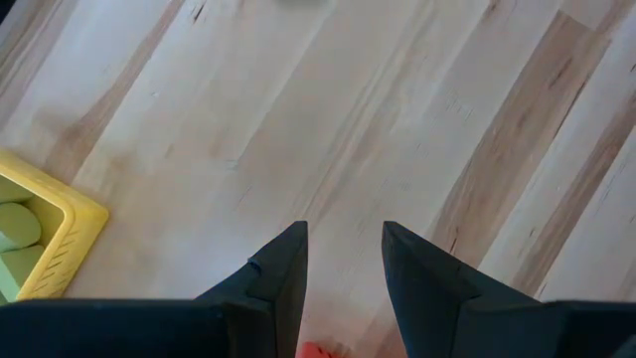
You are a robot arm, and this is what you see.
Straight-line range from the fingertips to the yellow bin at 72,217: 14 centimetres.
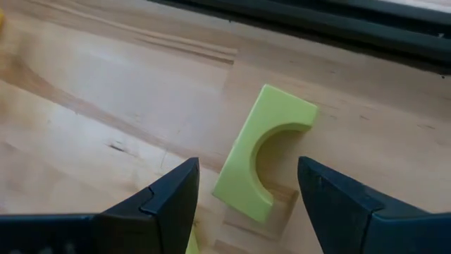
Straight-line range from the fingertips to the light green block at 282,112: 3 centimetres.
